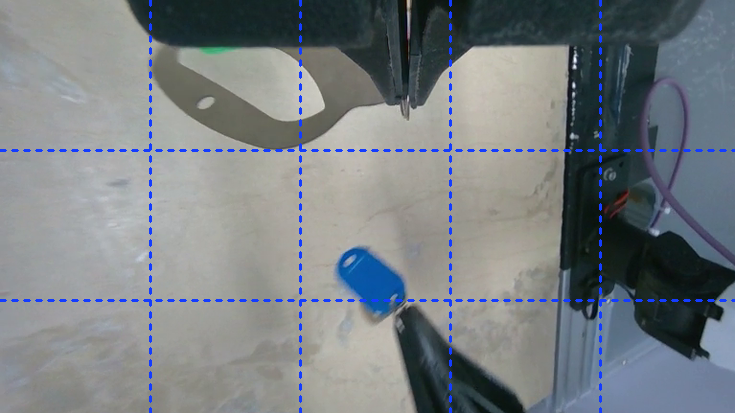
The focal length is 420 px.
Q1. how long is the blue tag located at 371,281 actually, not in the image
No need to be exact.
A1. 4 cm.

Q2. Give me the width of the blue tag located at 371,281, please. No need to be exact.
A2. 2 cm.

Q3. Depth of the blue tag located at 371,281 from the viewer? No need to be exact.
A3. 21 cm.

